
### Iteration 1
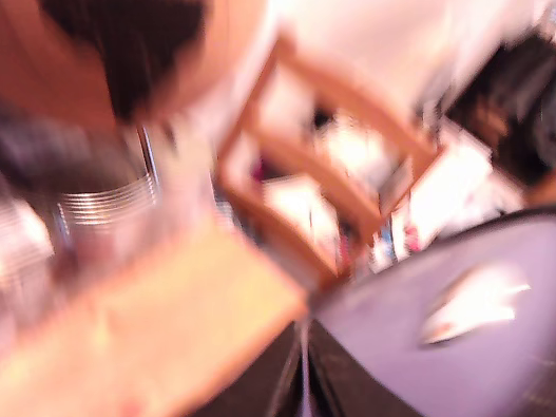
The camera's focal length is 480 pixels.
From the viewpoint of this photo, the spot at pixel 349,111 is 799 mm away.
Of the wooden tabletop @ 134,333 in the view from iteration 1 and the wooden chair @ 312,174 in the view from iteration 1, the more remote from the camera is the wooden chair.

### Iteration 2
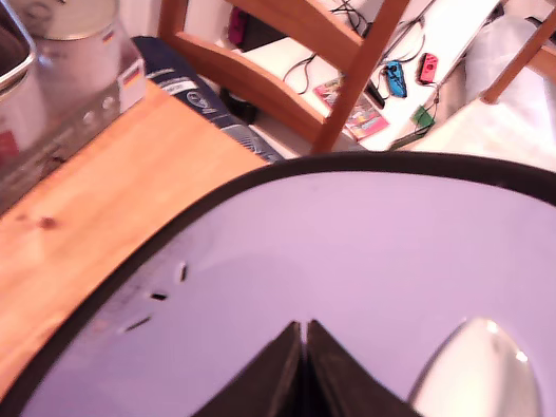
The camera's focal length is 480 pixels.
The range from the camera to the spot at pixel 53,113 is 443 mm.
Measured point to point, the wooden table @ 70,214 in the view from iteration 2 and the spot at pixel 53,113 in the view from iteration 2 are 94 mm apart.
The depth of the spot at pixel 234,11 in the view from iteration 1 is 350 mm.
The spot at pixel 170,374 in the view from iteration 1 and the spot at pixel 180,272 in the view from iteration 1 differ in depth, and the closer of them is the spot at pixel 170,374 in the view from iteration 1.
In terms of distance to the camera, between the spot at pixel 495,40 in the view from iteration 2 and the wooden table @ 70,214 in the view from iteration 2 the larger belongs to the spot at pixel 495,40 in the view from iteration 2.
